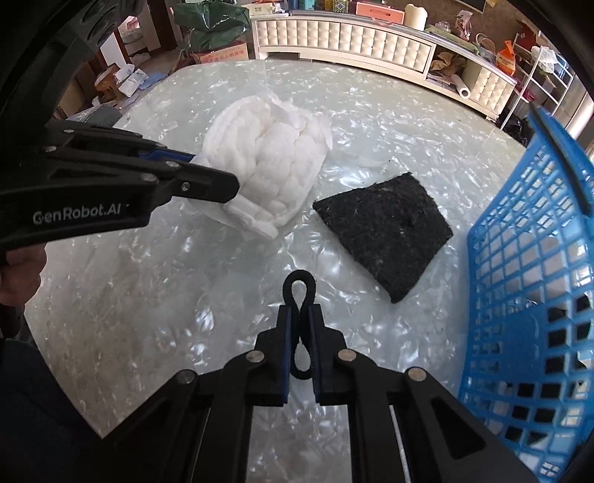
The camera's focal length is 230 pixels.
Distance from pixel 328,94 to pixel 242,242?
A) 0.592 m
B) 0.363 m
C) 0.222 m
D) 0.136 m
C)
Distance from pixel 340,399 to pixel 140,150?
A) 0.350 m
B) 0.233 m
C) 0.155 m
C)
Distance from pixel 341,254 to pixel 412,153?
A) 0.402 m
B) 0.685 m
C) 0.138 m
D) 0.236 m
C)
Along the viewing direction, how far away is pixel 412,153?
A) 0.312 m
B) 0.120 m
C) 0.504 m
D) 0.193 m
D)
